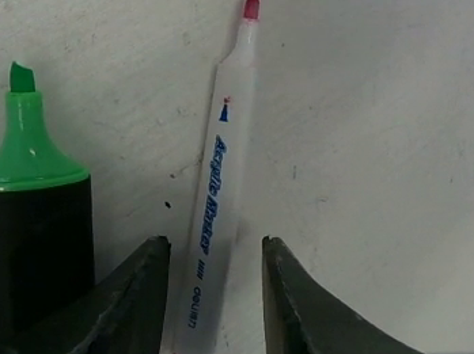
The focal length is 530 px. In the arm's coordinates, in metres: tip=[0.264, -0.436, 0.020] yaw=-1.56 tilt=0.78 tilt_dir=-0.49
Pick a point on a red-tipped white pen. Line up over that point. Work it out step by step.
Red-tipped white pen: at (216, 212)
Going straight down, the gripper lands at: (213, 243)
Error right in the image ~ 0.001 m
Error up in the image ~ 0.009 m
Image right, in the arm's axes = (cos(yaw), sin(yaw)) = (cos(-1.56), sin(-1.56)) = (0.011, -1.000)
Image up, in the arm's axes = (-sin(yaw), cos(yaw)) = (1.000, 0.011)
Move = error right * image right + error up * image up = 0.001 * (0.011, -1.000) + 0.009 * (1.000, 0.011) = (0.009, -0.001) m
Target = tip + move = (0.264, -0.436) + (0.009, -0.001) = (0.273, -0.437) m
Distance to move = sqrt(0.009**2 + (-0.001)**2) = 0.009 m
Lined up to begin with (within 0.02 m)? 0.009 < 0.02, so yes
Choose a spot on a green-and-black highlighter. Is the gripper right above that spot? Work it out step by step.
Green-and-black highlighter: at (29, 197)
Going straight down, the gripper lands at: (213, 243)
Error right in the image ~ -0.049 m
Error up in the image ~ 0.021 m
Image right, in the arm's axes = (cos(yaw), sin(yaw)) = (cos(-1.56), sin(-1.56)) = (0.011, -1.000)
Image up, in the arm's axes = (-sin(yaw), cos(yaw)) = (1.000, 0.011)
Move = error right * image right + error up * image up = -0.049 * (0.011, -1.000) + 0.021 * (1.000, 0.011) = (0.020, 0.049) m
Target = tip + move = (0.264, -0.436) + (0.020, 0.049) = (0.284, -0.387) m
Distance to move = sqrt(0.020**2 + 0.049**2) = 0.053 m
Lined up (within 0.02 m)? 0.053 >= 0.02, so no
